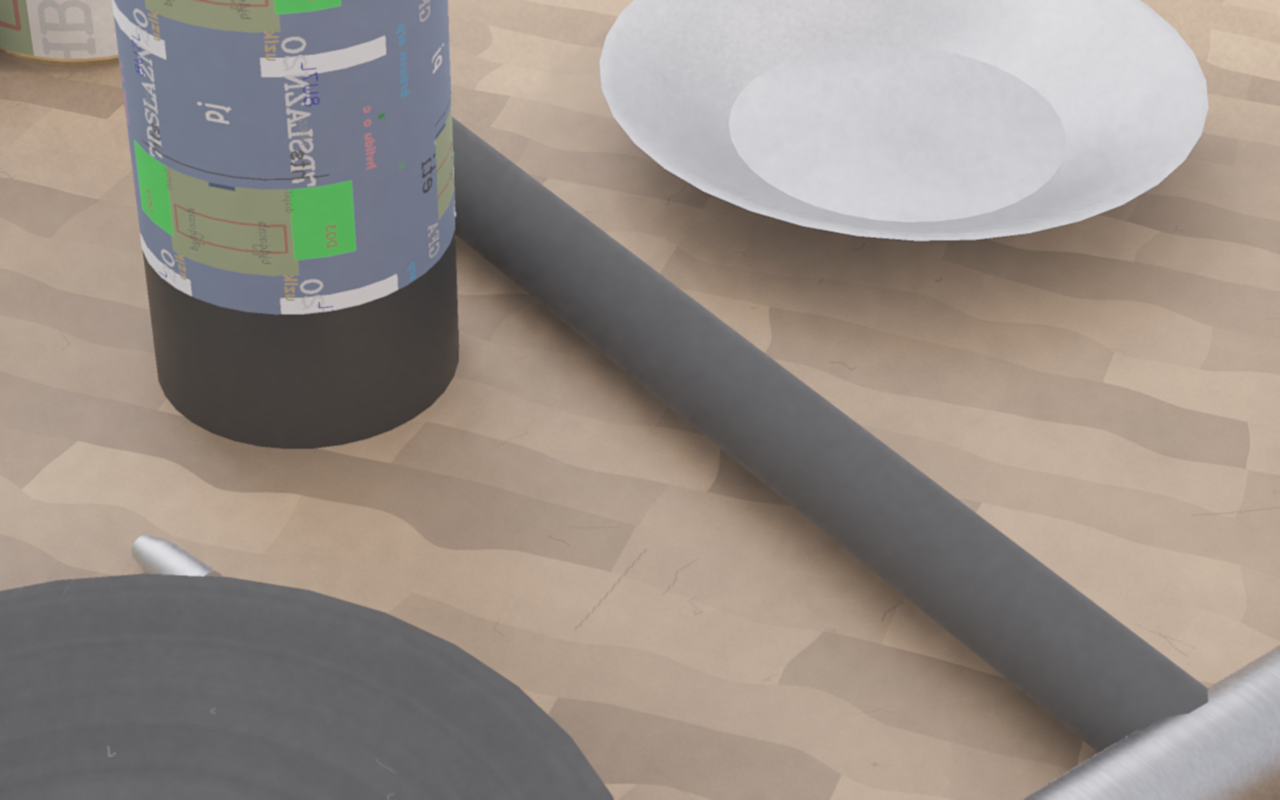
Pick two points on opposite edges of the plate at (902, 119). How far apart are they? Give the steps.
Actual size ≈ 16.0 cm
Edges: (616, 119), (1204, 119)
Apparent size = 1204 − 616 = 588 px
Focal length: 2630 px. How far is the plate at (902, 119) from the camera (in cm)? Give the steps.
Depth = focal length × actual size ÷ apparent size = 2630 × 16.0 ÷ 588 = 71.6 cm
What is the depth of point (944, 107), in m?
0.757
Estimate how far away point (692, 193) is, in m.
0.726
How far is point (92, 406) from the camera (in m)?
0.646
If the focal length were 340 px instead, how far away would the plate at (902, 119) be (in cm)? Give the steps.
Depth = focal length × actual size ÷ apparent size = 340 × 16.0 ÷ 588 = 9.3 cm
